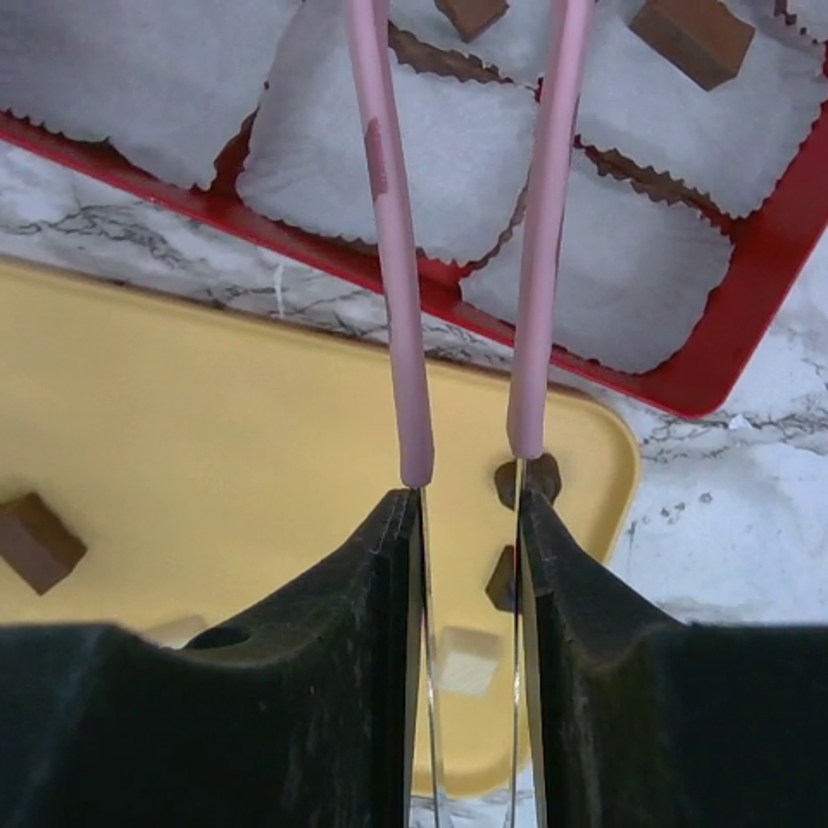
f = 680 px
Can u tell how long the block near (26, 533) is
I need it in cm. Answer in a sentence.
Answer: A ruler laid along the block near (26, 533) would read about 3.5 cm.
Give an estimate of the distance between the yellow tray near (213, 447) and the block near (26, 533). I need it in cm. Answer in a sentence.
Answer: The direct distance between the yellow tray near (213, 447) and the block near (26, 533) works out to 7.4 cm.
